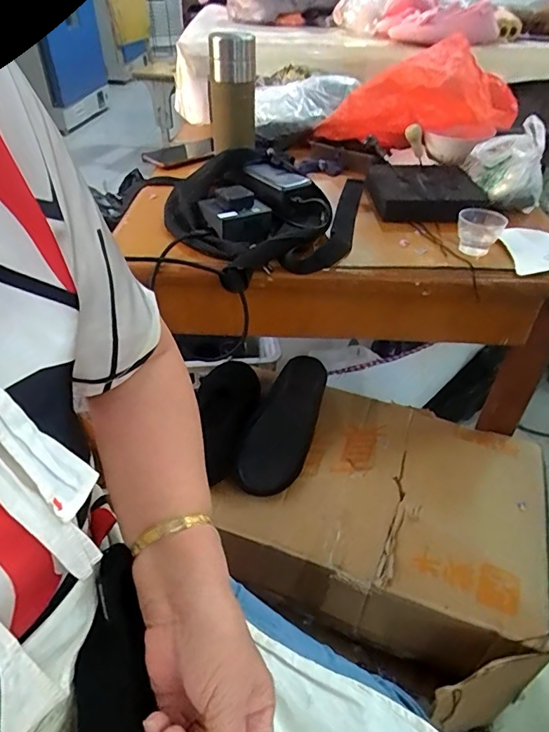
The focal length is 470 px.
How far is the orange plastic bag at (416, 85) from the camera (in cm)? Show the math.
Edge pixels: (314, 136), (475, 56)
Actual span across the view ≈ 29.7 cm
Apparent span = √((475 − 314)² + (136 − 56)²) = 180 px
Depth = focal length × actual span ÷ apparent span = 470 × 29.7 ÷ 180 = 77.5 cm
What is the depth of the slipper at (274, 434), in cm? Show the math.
Edge pixels: (309, 356), (257, 496)
Actual span across the view ≈ 22.2 cm
Apparent span = √((309 − 257)² + (496 − 356)²) = 149 px
Depth = focal length × actual span ÷ apparent span = 470 × 22.2 ÷ 149 = 70.0 cm
